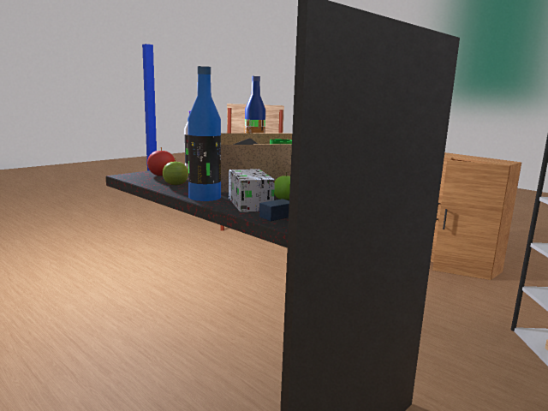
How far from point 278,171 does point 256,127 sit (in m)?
0.479

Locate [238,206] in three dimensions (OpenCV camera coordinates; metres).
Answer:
(-0.077, 0.003, 0.959)

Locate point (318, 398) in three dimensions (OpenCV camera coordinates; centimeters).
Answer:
(9.6, 42.1, 96.3)

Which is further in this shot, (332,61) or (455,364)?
(455,364)

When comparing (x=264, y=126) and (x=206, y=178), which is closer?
(x=206, y=178)

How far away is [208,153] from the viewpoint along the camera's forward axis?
1.002 metres

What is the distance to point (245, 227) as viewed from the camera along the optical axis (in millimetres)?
896

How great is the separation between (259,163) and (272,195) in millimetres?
198

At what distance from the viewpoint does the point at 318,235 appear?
2.758ft

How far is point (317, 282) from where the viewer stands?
0.870 meters

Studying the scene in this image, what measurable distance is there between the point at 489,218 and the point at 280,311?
1.225 meters

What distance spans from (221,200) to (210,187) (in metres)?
0.042

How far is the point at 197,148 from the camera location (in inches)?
39.29

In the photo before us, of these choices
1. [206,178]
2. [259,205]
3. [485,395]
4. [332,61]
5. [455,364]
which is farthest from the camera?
[455,364]

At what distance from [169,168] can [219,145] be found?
200 millimetres

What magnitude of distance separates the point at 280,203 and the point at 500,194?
5.885 feet

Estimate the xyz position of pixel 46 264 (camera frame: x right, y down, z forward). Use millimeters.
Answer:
(-1238, 319, 2406)

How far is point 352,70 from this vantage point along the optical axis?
2.679ft

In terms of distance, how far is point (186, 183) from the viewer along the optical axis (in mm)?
1207

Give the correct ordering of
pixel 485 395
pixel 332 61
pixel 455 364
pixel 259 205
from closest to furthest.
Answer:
pixel 332 61 → pixel 259 205 → pixel 485 395 → pixel 455 364

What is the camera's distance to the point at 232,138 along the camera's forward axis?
139.0 cm

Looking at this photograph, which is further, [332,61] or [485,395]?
[485,395]

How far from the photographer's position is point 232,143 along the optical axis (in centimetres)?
139.4
